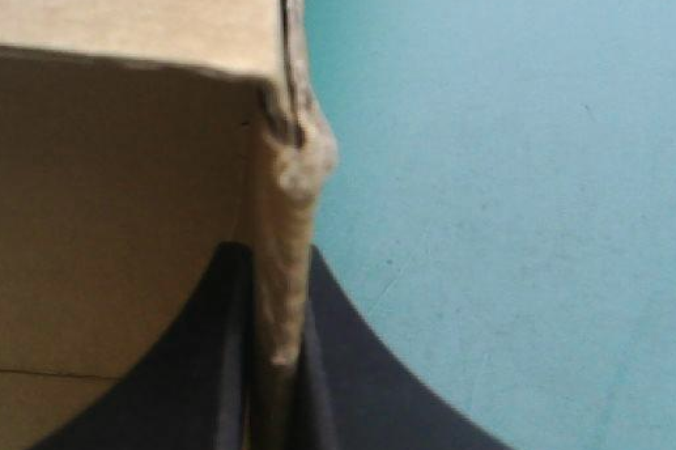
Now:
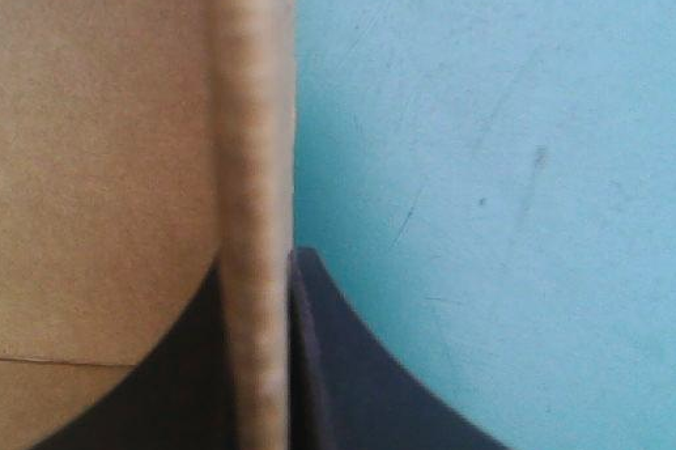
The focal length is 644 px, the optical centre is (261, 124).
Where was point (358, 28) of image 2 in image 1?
[359, 219]
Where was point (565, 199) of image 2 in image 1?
out of view
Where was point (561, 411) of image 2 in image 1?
out of view
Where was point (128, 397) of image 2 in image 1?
on the gripper
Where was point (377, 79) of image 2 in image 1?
[390, 291]
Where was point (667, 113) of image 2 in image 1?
out of view
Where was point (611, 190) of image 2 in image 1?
out of view
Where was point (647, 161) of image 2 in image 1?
out of view
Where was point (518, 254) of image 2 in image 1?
out of view
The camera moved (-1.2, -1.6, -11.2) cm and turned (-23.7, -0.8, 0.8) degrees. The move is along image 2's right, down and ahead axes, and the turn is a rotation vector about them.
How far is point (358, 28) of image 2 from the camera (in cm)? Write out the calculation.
In image 1: (359, 219)
Lens distortion: small
Corrected for the turn = (359, 219) rotated by (23.7, 0.8, -0.8) degrees = (370, -54)
Disparity in y = -54 - 28 = -82 px
Pixels from centre = -54 - 124 = -178 px
Depth = (focal length * move down - pixels from centre * move ahead) / disparity = (644 * (-1.6) - (-178) * (-11.2)) / (-82) = (-1030.4 - 1993.6) / (-82) = -3024 / (-82) = 36.9 cm
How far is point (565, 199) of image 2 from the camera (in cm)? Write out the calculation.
In image 1: out of view, so can't triangulate
Estimated depth: about 33.7 cm
